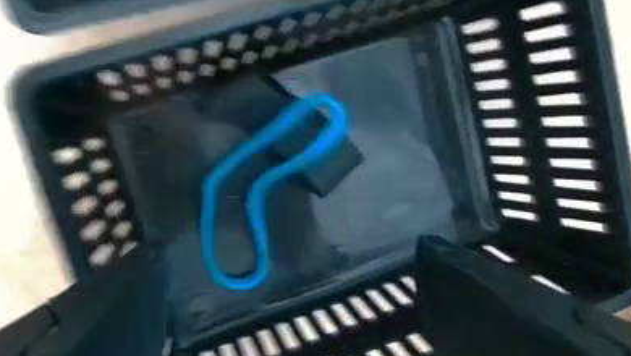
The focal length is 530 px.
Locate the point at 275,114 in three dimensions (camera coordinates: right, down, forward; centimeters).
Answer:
(-1.4, -2.2, 17.9)

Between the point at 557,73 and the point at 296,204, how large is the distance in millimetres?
92

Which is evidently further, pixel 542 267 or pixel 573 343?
pixel 542 267

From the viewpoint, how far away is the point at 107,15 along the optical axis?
11.9 cm

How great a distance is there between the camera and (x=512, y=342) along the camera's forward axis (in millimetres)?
79

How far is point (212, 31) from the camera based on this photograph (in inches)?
4.78

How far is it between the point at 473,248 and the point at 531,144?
0.146 ft

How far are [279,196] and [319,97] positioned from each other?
0.120 ft

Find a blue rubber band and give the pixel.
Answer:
(254, 203)

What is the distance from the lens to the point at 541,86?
175 millimetres

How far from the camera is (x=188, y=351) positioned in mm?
177

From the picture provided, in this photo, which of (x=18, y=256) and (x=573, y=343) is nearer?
(x=573, y=343)

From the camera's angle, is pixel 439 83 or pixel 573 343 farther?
pixel 439 83

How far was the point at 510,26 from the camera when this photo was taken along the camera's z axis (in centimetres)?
17.5

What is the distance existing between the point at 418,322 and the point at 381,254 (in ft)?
0.11

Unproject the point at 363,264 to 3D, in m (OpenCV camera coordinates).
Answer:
(0.017, 0.032, 0.198)

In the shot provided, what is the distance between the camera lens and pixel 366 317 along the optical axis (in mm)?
180

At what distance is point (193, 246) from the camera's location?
17.7 cm
